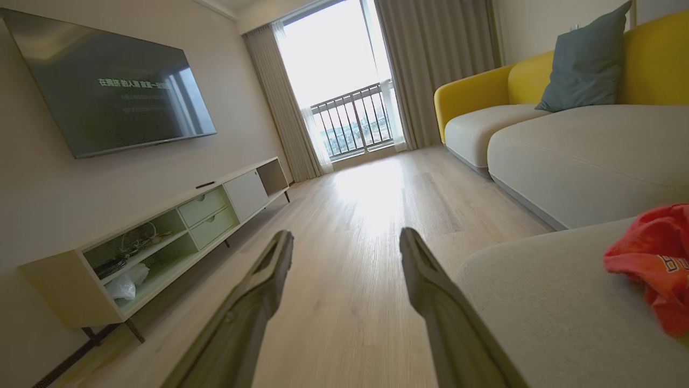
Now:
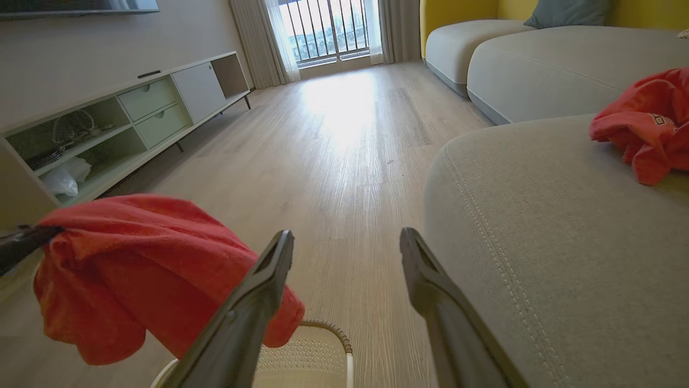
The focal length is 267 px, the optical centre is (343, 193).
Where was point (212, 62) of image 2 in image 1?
[257, 169]
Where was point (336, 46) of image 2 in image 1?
[363, 140]
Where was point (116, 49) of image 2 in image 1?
[180, 166]
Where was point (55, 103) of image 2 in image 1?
[126, 216]
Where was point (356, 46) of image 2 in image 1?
[381, 138]
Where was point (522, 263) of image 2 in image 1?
out of view
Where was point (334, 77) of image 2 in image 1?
[364, 166]
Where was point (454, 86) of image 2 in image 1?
[476, 169]
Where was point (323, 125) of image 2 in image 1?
[355, 216]
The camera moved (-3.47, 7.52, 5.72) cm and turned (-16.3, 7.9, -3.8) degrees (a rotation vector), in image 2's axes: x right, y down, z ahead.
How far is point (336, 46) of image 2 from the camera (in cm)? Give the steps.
In image 1: (363, 140)
Lens distortion: small
With the camera's turn undone = (363, 140) rotated by (16.3, -7.9, 3.8) degrees = (333, 54)
Shift in y = 54 - 46 = 8 px, too small to triangulate
Estimated depth ≈ 335.5 cm
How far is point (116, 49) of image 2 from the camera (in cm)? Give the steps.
In image 1: (180, 166)
Lens distortion: too large to triangulate
Estimated depth ≈ 159.0 cm
